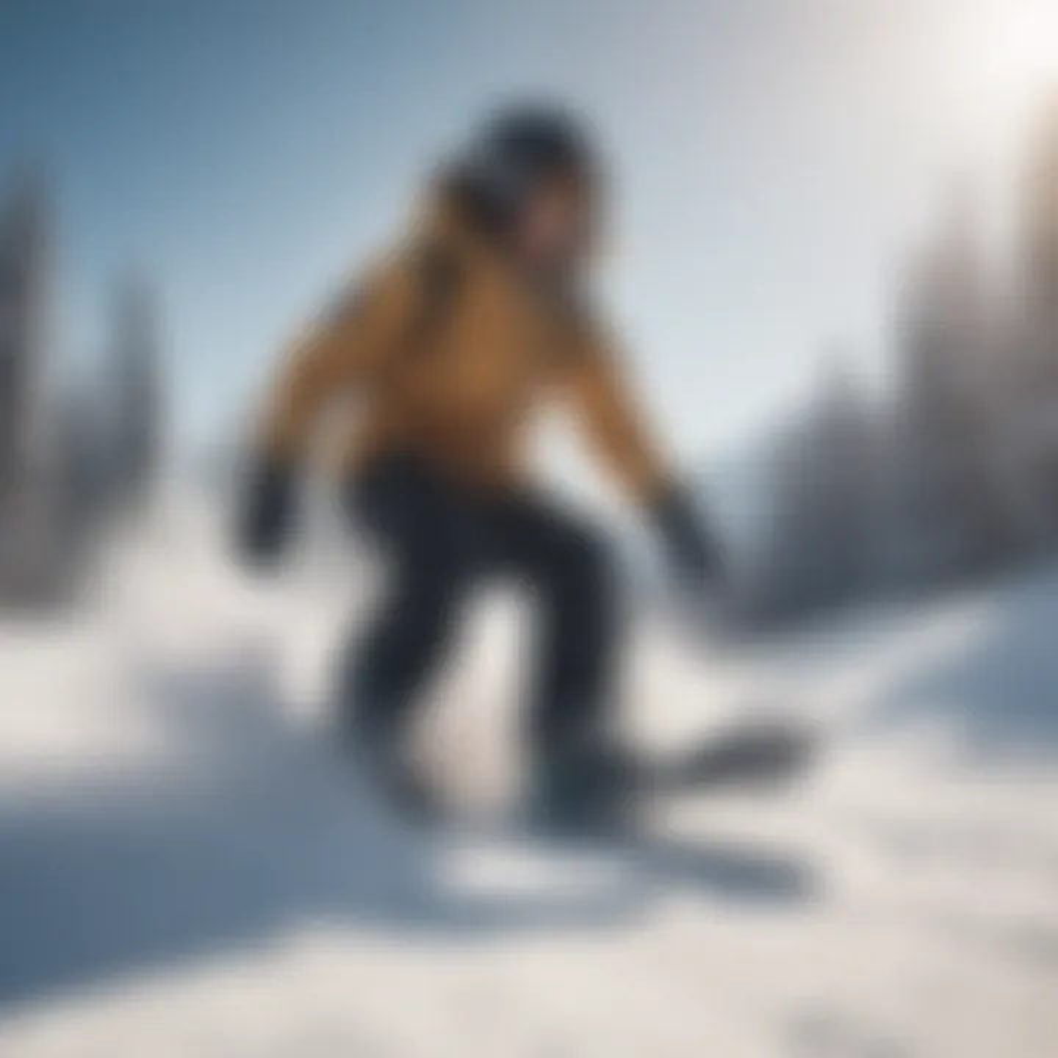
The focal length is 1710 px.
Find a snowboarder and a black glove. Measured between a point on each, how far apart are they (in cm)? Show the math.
Snowboarder: at (463, 447), depth ≈ 348.8 cm
Black glove: at (265, 512), depth ≈ 340.0 cm
Offset in the image plane ≈ 41.4 cm
Depth offset = 348.8 - 340.0 = 8.8 cm
Distance = sqrt(offset in the image plane^2 + depth offset^2) = sqrt(41.4^2 + 8.8^2) = 42.3 cm
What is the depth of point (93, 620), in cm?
345.1
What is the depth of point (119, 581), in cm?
352.4
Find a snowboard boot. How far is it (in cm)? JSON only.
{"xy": [388, 761], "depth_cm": 333.0}
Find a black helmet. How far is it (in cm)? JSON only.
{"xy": [520, 160], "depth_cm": 348.3}
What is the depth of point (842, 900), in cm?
314.0
